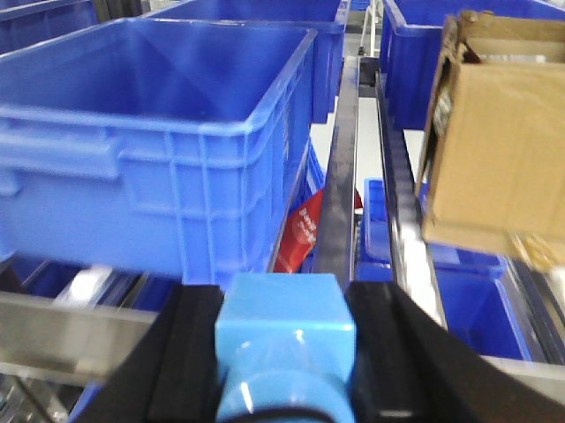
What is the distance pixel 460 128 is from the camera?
409 millimetres

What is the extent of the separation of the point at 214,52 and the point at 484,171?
1.528 ft

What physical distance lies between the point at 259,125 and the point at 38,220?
0.24 metres

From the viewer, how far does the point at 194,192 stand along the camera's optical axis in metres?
0.36

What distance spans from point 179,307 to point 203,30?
67.6 centimetres

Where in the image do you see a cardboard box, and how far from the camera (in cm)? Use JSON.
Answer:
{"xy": [494, 133], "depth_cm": 40.2}

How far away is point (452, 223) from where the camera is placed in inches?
18.18

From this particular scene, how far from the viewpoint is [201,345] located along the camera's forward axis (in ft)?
0.31

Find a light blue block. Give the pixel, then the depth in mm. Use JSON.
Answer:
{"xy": [284, 334], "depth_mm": 96}

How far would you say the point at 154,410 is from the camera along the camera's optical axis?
75 mm

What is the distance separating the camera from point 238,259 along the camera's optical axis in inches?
15.78

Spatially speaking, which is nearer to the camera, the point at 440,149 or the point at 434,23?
the point at 440,149

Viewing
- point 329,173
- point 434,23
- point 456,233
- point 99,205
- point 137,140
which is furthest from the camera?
point 434,23

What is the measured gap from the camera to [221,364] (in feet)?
0.31

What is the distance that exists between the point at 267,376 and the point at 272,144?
347 millimetres

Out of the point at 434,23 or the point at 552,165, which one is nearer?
the point at 552,165

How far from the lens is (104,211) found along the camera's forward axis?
0.40 metres

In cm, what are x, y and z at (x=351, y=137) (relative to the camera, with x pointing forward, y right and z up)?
(70.6, 11.0, 9.6)

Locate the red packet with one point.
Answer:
(300, 233)

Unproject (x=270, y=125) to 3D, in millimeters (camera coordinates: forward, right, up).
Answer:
(407, -10, 67)
